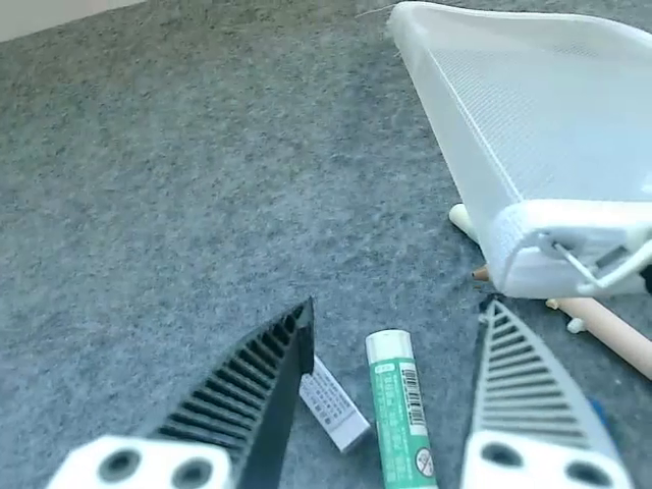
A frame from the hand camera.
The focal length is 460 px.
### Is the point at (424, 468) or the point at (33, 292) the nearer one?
the point at (424, 468)

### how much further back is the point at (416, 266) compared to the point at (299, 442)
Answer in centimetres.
about 3.4 cm

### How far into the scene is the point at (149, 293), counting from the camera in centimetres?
about 24.6 cm

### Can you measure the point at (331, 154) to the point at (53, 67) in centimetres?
about 25.9 cm

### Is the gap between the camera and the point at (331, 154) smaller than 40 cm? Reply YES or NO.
YES

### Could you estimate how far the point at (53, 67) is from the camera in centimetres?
about 37.3 cm

